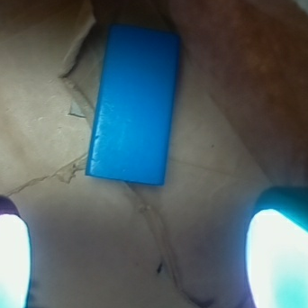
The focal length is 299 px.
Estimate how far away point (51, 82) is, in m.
0.132
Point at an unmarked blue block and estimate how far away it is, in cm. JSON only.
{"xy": [134, 104], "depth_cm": 11.6}
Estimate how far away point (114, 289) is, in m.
0.120
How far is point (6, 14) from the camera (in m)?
0.132
